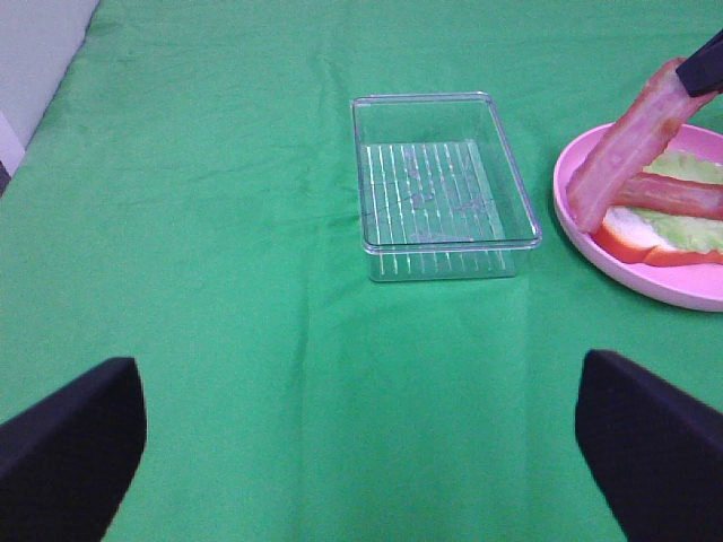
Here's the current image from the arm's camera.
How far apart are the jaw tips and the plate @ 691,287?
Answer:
Measured from the fingertips, the plate @ 691,287 is 40.7 cm away.
